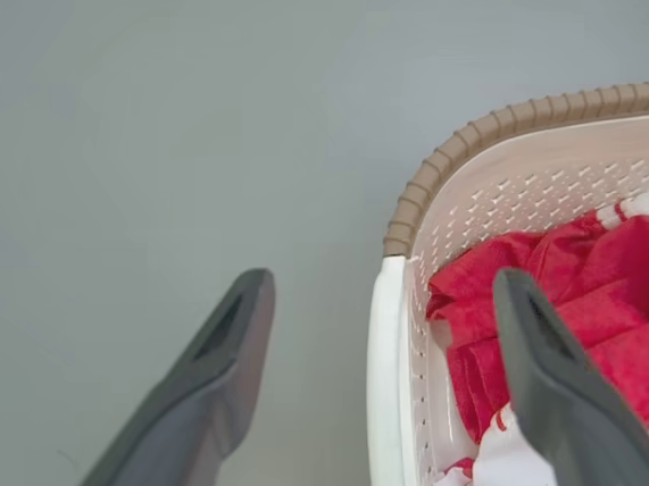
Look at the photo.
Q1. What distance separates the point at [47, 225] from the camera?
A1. 33.6 centimetres

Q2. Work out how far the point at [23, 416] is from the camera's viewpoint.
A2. 30.8 centimetres

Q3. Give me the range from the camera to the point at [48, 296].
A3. 32.5 centimetres

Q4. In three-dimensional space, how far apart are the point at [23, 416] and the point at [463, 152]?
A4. 27.5 centimetres

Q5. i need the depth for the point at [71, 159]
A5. 34.6 centimetres

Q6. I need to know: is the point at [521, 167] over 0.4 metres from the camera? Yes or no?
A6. No

